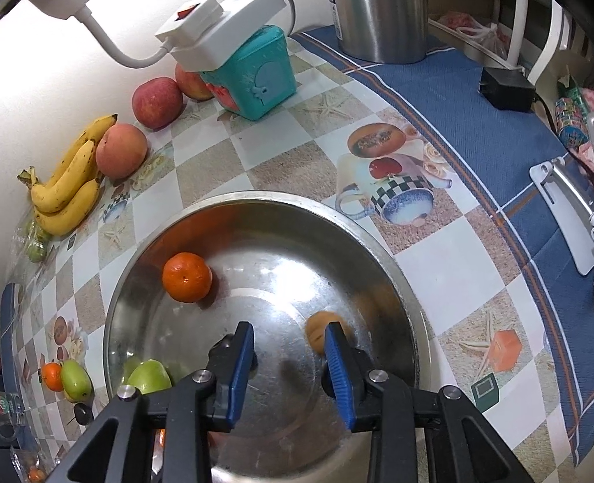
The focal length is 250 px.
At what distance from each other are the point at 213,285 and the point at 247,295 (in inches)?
1.17

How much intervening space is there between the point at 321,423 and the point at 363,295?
8.7cm

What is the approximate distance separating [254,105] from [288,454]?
292mm

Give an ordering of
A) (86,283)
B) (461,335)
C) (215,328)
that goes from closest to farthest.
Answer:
(461,335), (215,328), (86,283)

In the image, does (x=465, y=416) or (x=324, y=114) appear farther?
(x=324, y=114)

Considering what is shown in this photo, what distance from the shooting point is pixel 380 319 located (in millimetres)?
133

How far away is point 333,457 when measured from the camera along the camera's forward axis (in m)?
0.115

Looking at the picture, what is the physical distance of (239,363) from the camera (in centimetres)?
8.3

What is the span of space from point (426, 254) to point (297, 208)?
0.297 feet

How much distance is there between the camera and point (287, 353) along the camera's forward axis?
0.151m

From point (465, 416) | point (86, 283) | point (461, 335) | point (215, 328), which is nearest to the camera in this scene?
point (465, 416)

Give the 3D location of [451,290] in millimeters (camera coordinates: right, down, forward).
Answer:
(101, 29, 141)

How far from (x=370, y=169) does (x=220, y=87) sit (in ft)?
0.527

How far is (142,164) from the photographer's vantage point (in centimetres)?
26.4

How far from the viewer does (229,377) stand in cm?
7.4

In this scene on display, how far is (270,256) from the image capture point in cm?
17.5

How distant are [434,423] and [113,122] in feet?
1.393

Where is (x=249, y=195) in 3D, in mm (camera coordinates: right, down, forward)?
(-31, -31, 163)

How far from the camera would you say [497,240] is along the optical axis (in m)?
0.143

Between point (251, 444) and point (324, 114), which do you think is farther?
point (324, 114)

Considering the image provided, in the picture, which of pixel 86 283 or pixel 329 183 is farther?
pixel 86 283

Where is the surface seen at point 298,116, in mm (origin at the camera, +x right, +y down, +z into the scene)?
(3, -122, 226)

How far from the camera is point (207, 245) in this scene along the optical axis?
18.2 centimetres
